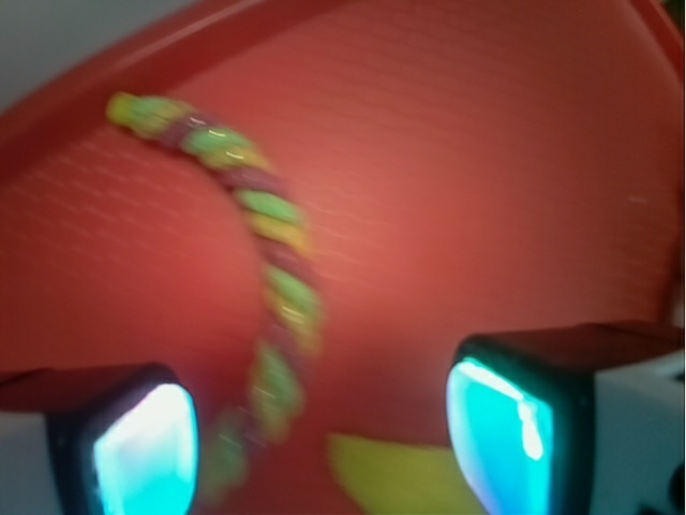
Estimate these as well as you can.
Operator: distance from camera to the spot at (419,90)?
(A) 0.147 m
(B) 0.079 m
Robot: (A)
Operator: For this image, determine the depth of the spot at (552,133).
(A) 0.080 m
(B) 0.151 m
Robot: (B)
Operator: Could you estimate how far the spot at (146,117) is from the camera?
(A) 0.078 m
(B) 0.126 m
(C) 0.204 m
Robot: (B)
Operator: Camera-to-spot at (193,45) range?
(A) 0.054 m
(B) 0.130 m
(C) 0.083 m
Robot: (B)
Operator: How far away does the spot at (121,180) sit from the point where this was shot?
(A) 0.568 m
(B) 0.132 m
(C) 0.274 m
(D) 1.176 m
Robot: (B)
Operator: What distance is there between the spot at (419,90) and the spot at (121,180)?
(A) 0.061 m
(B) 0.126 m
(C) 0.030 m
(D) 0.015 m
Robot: (B)
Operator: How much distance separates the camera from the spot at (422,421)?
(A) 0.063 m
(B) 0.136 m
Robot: (B)
